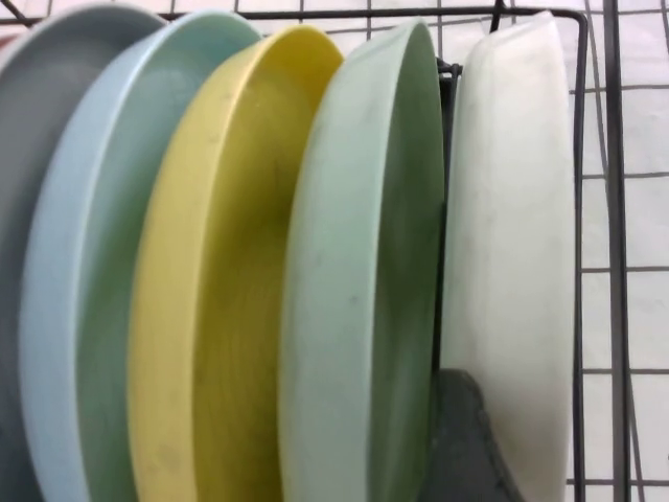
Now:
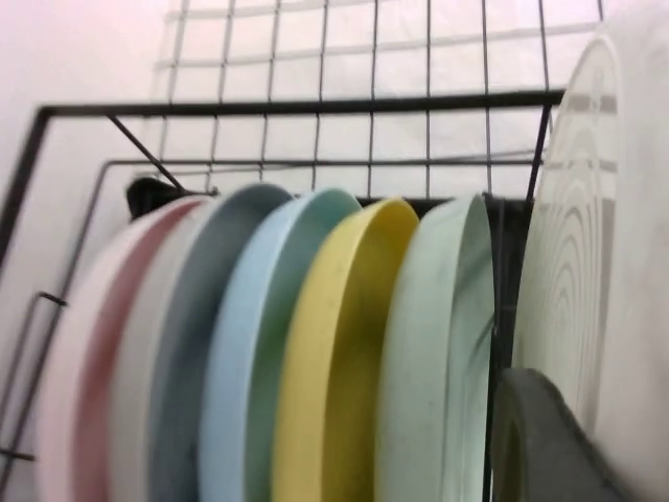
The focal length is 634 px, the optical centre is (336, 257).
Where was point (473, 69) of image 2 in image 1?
out of view
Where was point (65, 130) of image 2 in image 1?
out of view
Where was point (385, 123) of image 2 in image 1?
out of view
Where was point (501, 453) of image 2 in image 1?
on the gripper
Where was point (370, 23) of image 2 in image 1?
out of view
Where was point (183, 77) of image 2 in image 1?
out of view
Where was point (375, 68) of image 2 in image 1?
out of view
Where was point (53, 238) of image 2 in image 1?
out of view
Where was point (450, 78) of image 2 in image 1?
out of view
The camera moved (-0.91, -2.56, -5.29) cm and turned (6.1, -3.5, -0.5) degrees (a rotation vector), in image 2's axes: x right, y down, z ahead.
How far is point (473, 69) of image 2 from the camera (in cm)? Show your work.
Match in image 1: out of view, so can't triangulate
Depth by eye: about 48.5 cm
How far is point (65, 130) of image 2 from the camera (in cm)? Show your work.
Match in image 1: out of view, so can't triangulate
Depth by eye: about 52.7 cm
